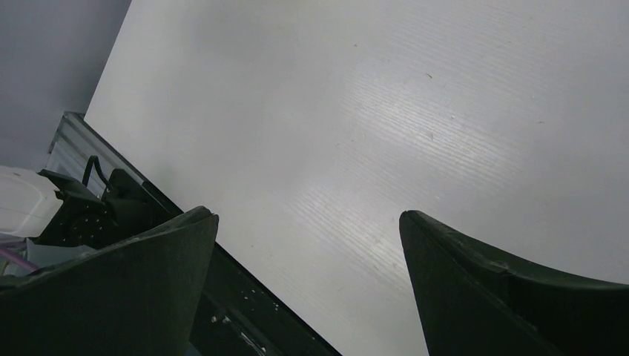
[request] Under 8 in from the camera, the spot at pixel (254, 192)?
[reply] no
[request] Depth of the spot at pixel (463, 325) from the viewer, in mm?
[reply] It's 89 mm away.
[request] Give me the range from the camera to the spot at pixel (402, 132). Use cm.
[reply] It's about 33.3 cm away.
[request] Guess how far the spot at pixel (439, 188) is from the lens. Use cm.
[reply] The spot at pixel (439, 188) sits about 31.5 cm away.
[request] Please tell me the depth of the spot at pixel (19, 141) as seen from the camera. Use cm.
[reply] I'd estimate 56.2 cm.
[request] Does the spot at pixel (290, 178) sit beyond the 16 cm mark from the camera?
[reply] yes
